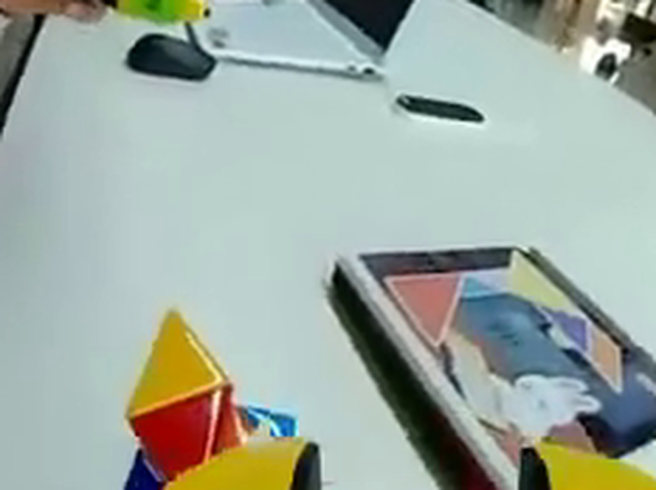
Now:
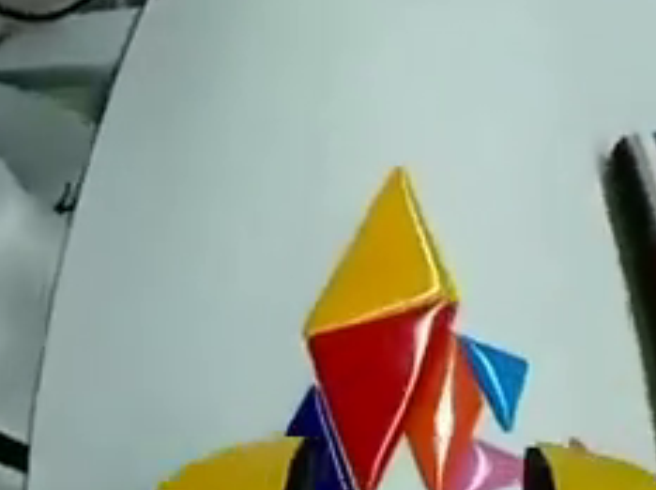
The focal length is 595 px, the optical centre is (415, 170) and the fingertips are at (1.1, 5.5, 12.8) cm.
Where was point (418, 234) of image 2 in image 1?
[194, 347]
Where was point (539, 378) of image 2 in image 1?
[304, 425]
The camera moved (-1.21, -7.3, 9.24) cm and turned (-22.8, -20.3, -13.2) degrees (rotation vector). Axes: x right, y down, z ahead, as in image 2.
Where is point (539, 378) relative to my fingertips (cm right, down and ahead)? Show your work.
In image 1: (304, 425)
Lens distortion: large, but it has little effect on this depth
Without the rotation = (304, 425) rotated by (22.8, 20.3, 13.2) degrees = (494, 167)
Parallax in y = 167 − 378 = -211 px
Pixels from centre = 167 − 170 = -3 px
Depth = (focal length × move down − pixels from centre × move ahead) / parallax = (595 × (-7.3) − (-3) × 9.24) / (-211) = (-4343.5 − (-27.72)) / (-211) = -4315.78 / (-211) = 20.5 cm
Right of the camera ≈ 4.5 cm
Down from the camera ≈ 7.6 cm
From the fingertips = (right, down, depth) − fingertips = (4.5, 7.6, 20.5) − (1.1, 5.5, 12.8) = (3.4, 2.1, 7.7) cm
If I closed now, would that point be between the fingertips? no
